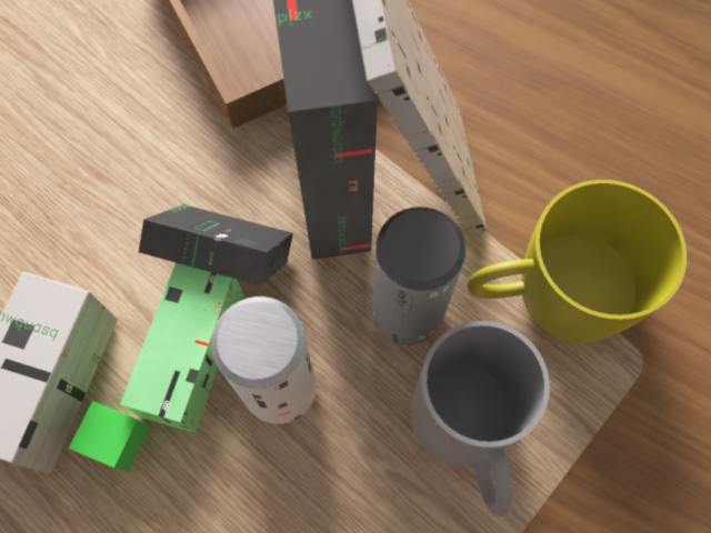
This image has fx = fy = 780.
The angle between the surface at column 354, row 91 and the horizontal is 0 deg.
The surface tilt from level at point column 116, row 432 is 0 deg.
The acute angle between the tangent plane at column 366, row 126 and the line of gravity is 0 deg.
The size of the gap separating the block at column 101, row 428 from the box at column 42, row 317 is 17 mm.
